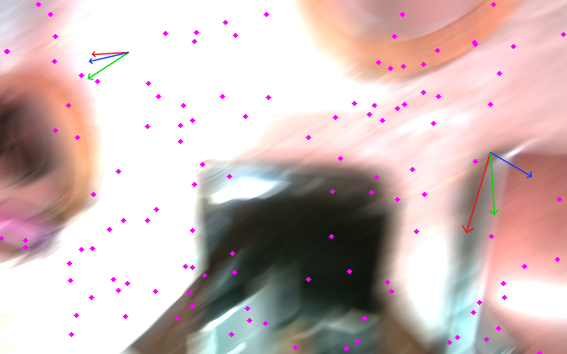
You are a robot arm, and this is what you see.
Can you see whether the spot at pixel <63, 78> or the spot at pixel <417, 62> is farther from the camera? The spot at pixel <63, 78> lies farther out.
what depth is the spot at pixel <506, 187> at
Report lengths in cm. Approximately 7.7cm.
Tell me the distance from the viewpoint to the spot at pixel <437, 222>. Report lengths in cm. Depth: 8.9cm.
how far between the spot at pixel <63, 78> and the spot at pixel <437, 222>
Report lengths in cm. I get 21.4cm.
